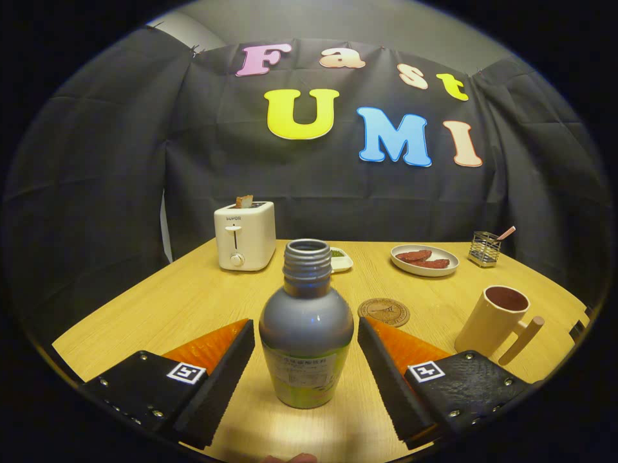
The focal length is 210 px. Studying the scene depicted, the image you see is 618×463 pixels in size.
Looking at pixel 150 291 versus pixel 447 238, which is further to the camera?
pixel 447 238

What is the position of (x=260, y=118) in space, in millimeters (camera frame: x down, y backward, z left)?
(-530, -723, 195)

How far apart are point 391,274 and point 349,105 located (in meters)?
0.790

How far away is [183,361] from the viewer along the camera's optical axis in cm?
7.3

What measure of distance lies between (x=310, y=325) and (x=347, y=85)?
104.4 centimetres

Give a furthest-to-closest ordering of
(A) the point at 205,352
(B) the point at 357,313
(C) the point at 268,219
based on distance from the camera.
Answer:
1. (C) the point at 268,219
2. (B) the point at 357,313
3. (A) the point at 205,352

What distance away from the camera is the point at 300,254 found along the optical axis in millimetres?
108

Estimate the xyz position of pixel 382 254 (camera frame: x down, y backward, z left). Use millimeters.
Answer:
(75, -571, -207)

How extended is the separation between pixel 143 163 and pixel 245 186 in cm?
46.1

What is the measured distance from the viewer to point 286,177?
0.771 meters

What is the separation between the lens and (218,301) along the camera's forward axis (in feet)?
1.045

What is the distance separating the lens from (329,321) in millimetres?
106

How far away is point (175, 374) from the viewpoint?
0.055 metres

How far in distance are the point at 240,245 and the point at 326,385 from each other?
371 mm

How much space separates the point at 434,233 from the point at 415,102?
739mm

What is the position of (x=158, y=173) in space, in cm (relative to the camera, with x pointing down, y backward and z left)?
(-28.8, -68.5, 62.8)

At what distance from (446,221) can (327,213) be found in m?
0.553

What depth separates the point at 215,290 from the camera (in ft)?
1.158

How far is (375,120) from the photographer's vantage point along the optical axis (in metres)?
0.752

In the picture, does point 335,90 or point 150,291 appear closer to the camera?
point 150,291

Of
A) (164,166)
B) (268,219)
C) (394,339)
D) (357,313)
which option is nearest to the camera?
(394,339)

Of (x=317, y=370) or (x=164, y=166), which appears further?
(x=164, y=166)

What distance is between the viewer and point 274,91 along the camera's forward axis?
0.707 m
